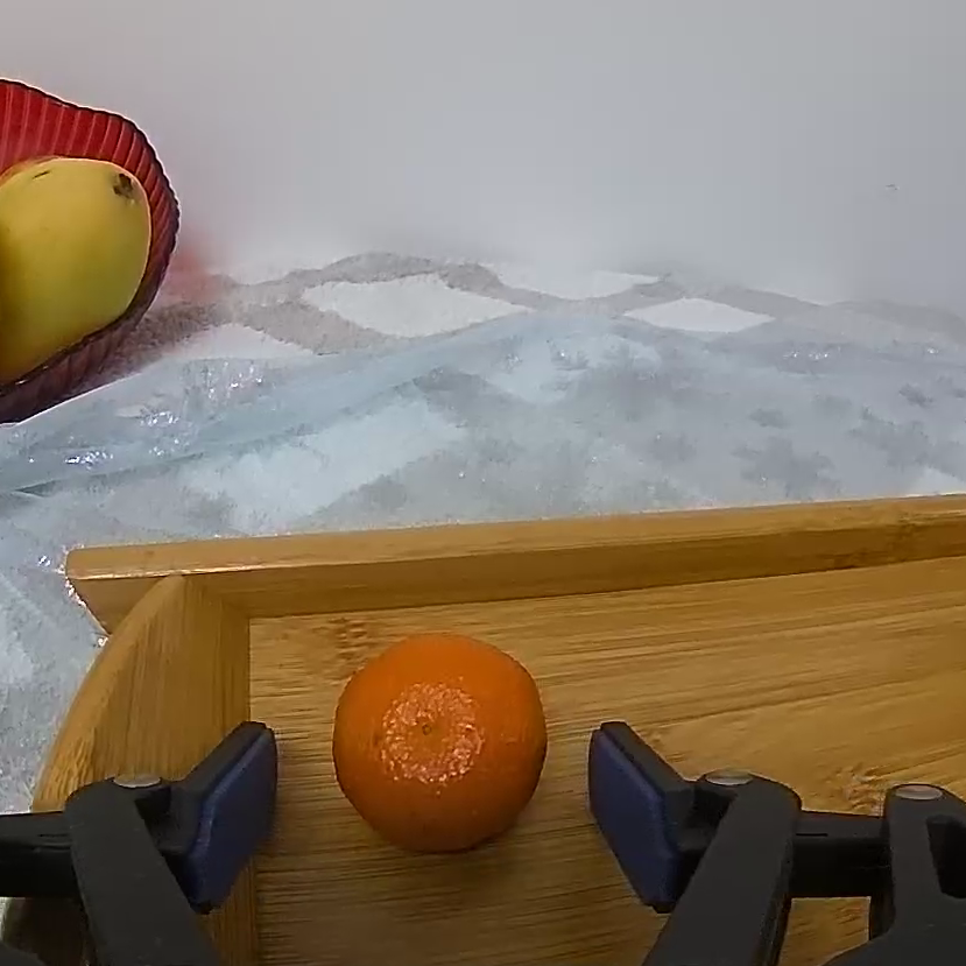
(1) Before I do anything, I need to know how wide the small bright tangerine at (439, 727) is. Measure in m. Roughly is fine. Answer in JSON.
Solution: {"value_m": 0.04}
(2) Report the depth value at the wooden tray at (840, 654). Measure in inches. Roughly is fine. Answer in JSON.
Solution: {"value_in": 8}
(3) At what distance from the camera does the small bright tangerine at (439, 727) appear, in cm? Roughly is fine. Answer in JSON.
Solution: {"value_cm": 15}
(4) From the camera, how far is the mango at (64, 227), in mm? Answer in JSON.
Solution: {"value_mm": 295}
